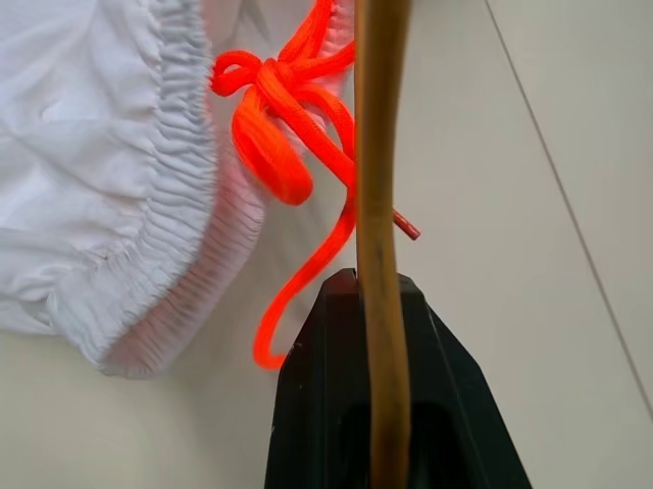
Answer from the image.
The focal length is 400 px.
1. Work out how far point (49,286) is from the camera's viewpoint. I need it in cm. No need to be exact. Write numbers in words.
Ten centimetres
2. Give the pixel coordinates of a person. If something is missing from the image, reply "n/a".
n/a
